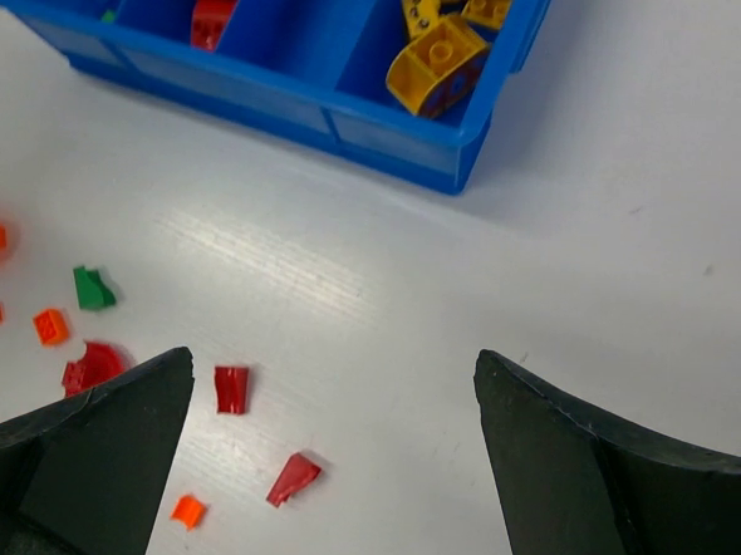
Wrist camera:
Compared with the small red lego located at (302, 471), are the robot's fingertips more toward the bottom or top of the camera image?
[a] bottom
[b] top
b
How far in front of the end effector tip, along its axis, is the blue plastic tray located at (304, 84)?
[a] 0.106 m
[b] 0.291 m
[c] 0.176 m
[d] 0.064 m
c
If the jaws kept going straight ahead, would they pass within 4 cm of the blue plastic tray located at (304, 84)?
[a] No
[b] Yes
b
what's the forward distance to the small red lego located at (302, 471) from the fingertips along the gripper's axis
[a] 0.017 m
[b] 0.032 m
b
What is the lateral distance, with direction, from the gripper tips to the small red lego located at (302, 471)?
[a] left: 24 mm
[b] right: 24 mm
a
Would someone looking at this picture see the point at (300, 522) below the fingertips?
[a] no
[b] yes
b
